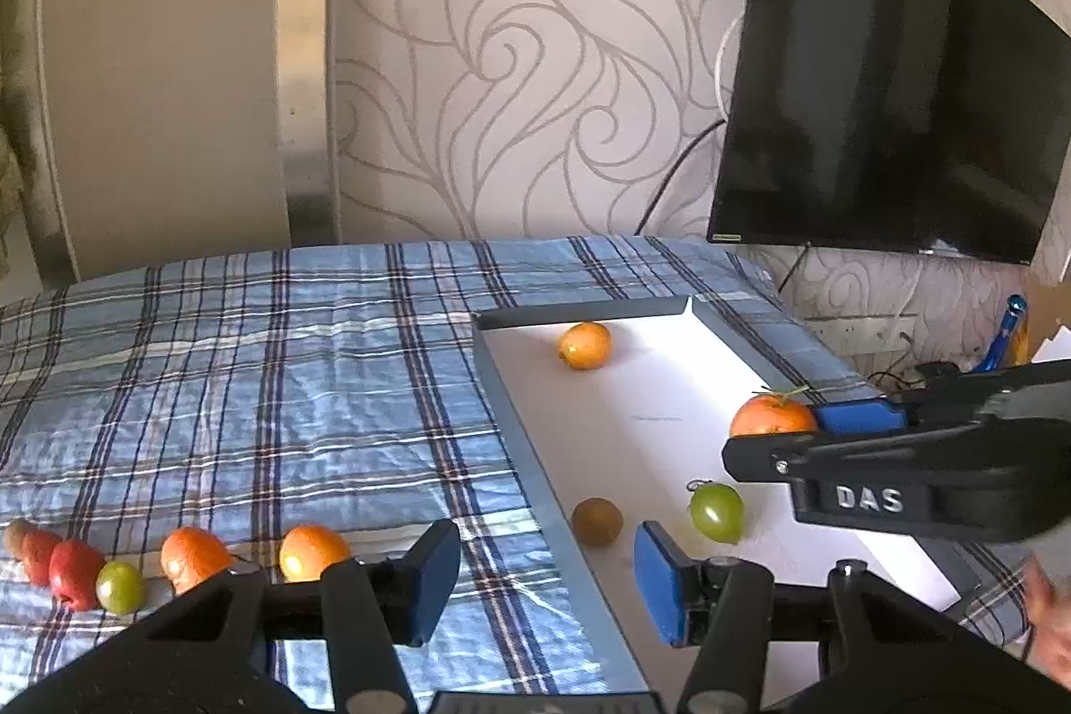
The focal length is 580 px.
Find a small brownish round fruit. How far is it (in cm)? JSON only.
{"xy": [594, 519], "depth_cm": 26.6}
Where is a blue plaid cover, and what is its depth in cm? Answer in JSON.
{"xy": [246, 397], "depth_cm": 35.4}
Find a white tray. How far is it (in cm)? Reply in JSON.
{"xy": [628, 432], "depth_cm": 35.1}
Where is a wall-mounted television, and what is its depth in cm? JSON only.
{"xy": [904, 107], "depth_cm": 63.7}
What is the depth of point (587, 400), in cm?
37.2
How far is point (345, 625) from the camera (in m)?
0.08
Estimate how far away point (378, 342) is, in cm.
42.1
